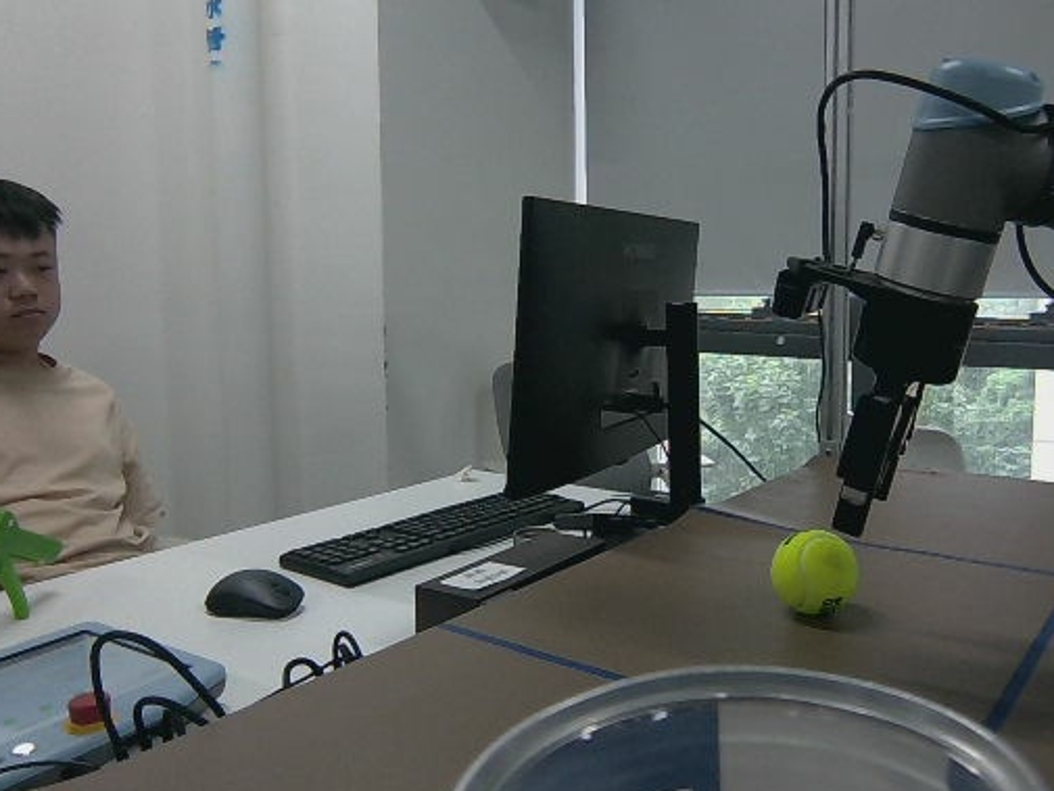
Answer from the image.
Q1. Taking the keyboard @ 349,560 as the fixed target, in which direction, right or left, must the ball @ 812,570 travel within the frame?
A1. left

Q2. to bring the keyboard @ 349,560 to the ball @ 812,570, closer to camera or farther from camera?
A2. closer

Q3. I need to know whether the ball @ 812,570 is too wide for fingers that open to 10 centimeters. Is it?
A3. no

